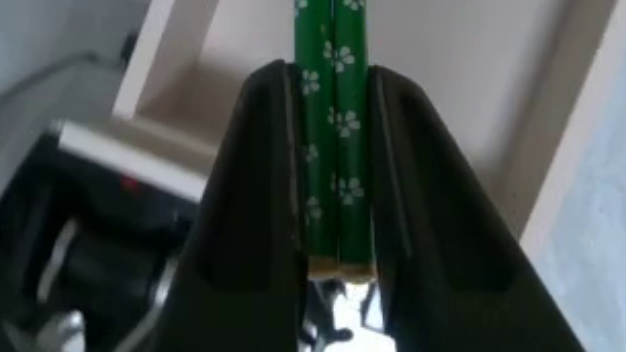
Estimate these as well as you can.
Q: Can you tell how far the point at (330, 66) is from the camera?
A: 13.0 cm from the camera.
Q: Give me the depth of the point at (156, 162).
A: Roughly 49.7 cm.
Q: What's the as-the-crow-flies distance from the point at (608, 207) to the point at (596, 238)?
A: The distance is about 5.0 cm.
Q: Give an estimate of the distance between the point at (119, 291) and the point at (156, 162).
A: Around 48.3 cm, point to point.
Q: From this vantage point, how far off is the point at (127, 254)?
A: 91.3 cm or so.
Q: Quick one: depth of the point at (52, 168)?
A: The camera is 88.9 cm from the point at (52, 168).
